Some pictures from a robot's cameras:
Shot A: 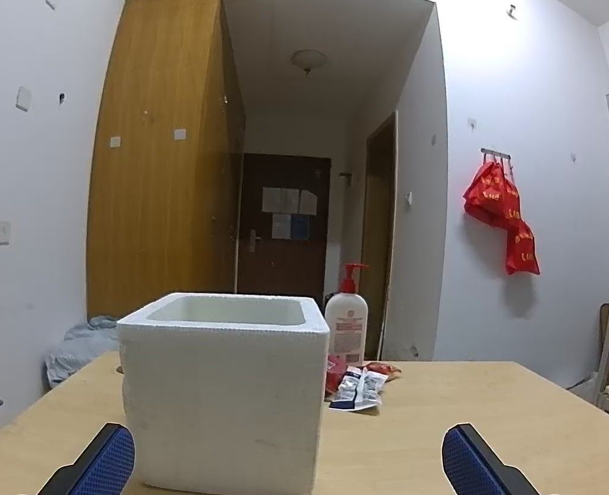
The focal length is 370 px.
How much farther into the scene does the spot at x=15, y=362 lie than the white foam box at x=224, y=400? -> 0.78 m
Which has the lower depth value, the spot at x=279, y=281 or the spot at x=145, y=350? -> the spot at x=145, y=350
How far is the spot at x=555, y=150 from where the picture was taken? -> 1.88 m
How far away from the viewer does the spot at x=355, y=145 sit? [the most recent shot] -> 3.87 m
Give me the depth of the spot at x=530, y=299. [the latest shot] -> 1.85 m
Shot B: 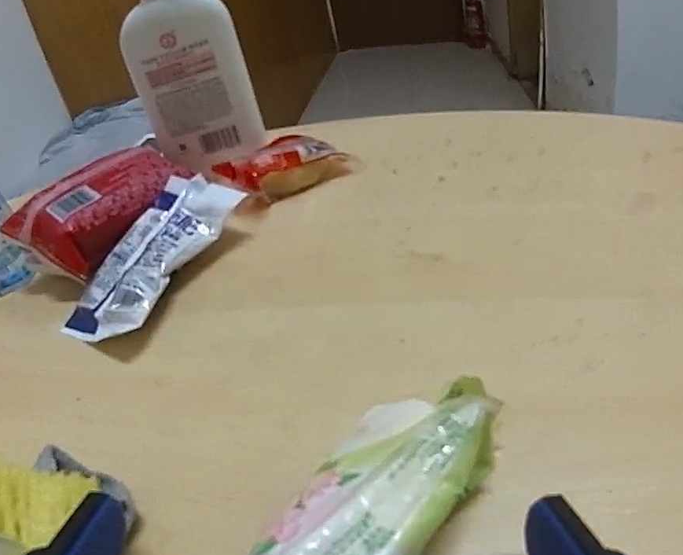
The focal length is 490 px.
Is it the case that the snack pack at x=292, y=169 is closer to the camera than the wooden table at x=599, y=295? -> no
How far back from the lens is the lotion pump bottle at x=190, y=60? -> 0.29 m
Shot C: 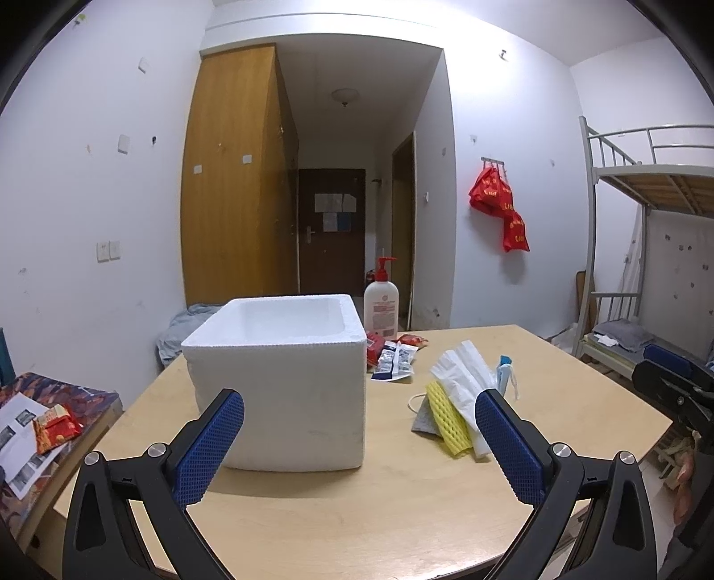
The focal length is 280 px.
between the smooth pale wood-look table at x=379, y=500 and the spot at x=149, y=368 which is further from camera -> the spot at x=149, y=368
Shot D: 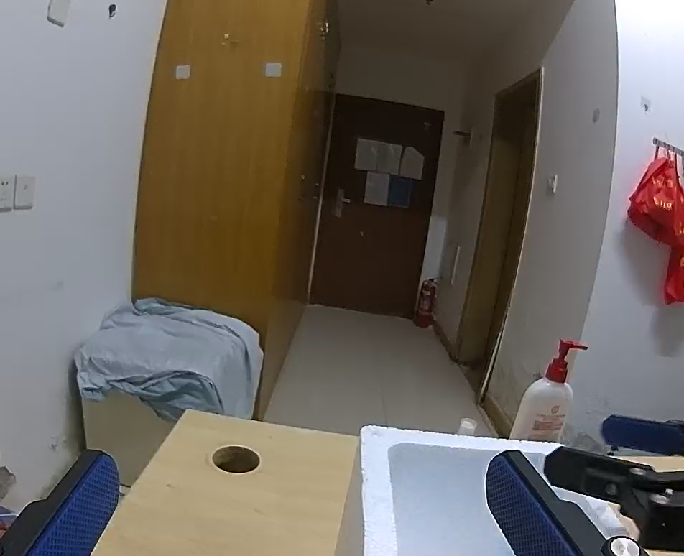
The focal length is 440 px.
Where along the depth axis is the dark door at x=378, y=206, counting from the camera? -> 4.17 m
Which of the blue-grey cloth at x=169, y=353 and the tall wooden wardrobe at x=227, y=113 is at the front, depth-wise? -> the blue-grey cloth
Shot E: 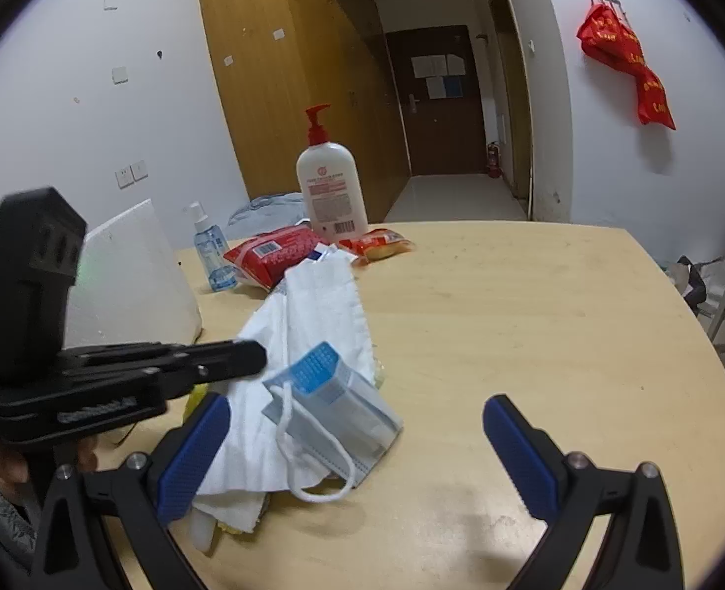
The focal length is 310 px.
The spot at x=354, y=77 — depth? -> 1.91 m
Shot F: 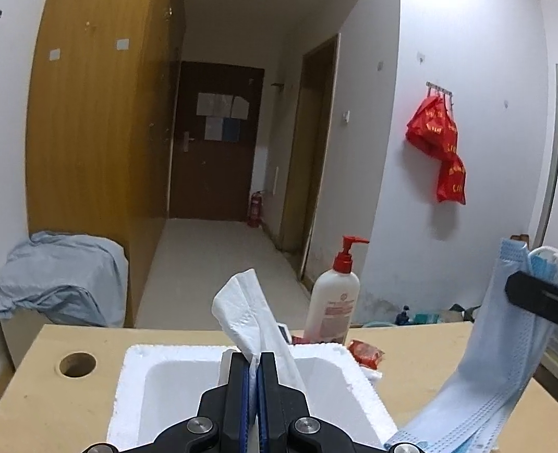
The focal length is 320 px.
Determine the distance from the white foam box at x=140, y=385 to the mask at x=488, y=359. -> 0.22 m
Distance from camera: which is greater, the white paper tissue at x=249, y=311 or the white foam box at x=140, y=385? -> the white foam box
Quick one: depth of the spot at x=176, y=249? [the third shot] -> 1.50 m
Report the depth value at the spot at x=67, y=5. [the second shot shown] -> 1.28 m
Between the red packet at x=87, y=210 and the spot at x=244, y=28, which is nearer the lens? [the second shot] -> the red packet at x=87, y=210
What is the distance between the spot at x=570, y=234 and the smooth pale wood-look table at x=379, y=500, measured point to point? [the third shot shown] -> 2.56 m
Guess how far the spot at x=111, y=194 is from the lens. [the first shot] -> 1.74 m
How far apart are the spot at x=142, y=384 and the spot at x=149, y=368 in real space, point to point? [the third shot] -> 0.12 m
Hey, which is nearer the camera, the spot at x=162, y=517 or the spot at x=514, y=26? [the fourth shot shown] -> the spot at x=162, y=517
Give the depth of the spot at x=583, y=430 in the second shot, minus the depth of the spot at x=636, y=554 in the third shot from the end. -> 0.09 m
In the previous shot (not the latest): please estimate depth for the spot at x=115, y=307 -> 0.20 m
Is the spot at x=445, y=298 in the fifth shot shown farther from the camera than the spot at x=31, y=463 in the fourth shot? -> no
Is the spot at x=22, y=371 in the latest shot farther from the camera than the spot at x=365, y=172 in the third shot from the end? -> no
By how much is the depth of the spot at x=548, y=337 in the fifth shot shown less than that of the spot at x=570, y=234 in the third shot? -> 1.59 m
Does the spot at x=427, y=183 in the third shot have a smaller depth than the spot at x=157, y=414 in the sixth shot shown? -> no
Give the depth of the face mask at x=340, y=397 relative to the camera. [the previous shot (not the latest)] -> 0.12 m
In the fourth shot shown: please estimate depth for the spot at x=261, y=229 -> 1.66 m
